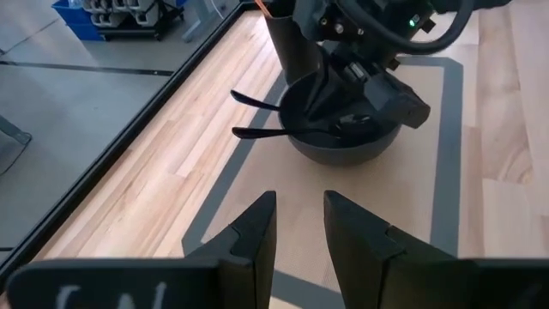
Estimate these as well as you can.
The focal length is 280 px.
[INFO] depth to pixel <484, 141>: 13.4 inches.
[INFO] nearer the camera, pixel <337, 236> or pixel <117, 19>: Pixel <337, 236>.
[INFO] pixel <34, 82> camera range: 113.0 inches.
